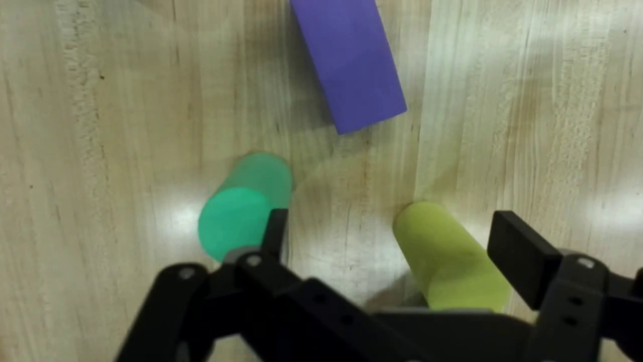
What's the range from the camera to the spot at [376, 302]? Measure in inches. 10.3 inches
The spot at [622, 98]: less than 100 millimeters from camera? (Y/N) N
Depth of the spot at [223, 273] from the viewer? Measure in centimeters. 11.4 centimeters
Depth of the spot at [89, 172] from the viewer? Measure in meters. 0.238 meters
